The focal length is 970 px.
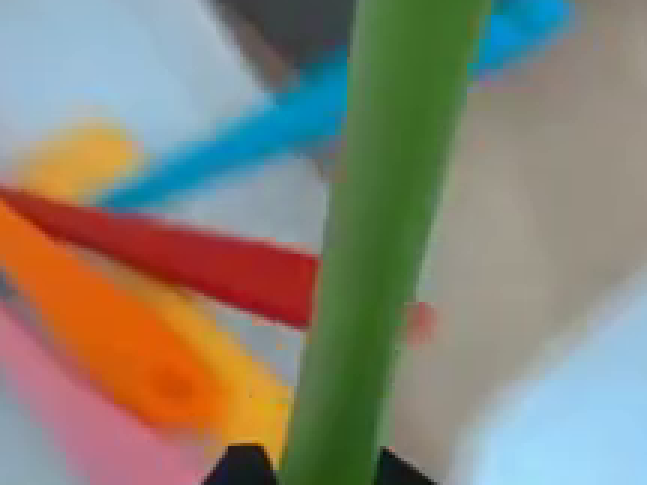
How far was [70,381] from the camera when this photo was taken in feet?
0.61

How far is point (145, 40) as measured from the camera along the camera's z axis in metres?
0.31

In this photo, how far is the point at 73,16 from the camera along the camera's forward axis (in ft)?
1.06

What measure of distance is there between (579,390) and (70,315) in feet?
0.43

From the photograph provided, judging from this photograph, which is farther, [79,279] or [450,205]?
[450,205]

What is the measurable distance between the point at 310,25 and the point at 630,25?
4.27 inches

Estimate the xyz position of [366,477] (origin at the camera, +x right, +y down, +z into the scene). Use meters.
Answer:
(0.004, 0.021, 0.085)

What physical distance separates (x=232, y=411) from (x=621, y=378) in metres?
0.13

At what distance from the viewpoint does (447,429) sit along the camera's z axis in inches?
10.59

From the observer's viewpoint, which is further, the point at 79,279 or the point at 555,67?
the point at 555,67

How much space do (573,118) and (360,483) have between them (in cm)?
24.8

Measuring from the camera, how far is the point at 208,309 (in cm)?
20.1

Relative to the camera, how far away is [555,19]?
8.20 inches

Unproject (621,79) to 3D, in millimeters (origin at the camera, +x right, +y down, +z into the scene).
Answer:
(92, -50, 321)

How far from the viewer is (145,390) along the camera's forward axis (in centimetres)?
17.8

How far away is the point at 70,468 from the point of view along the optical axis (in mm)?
176
